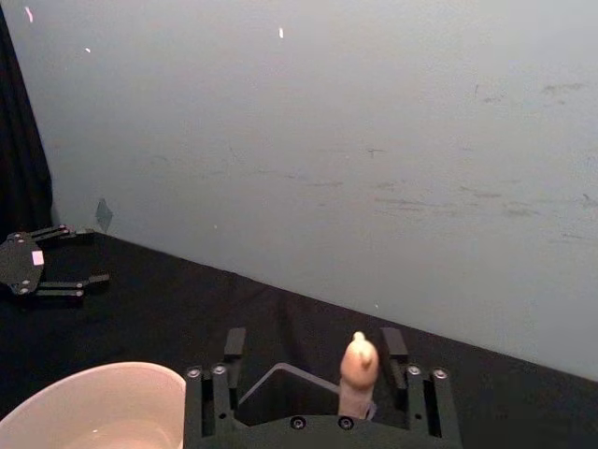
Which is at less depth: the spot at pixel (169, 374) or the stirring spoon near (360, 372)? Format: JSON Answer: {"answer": "stirring spoon near (360, 372)"}
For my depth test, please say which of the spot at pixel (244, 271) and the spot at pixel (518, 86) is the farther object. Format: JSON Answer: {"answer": "spot at pixel (244, 271)"}
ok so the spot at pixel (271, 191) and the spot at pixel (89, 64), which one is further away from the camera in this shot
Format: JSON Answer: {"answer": "spot at pixel (89, 64)"}
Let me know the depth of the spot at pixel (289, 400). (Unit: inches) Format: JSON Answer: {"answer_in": 8.6}
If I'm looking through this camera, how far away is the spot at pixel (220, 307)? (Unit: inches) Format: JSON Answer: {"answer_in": 20.3}
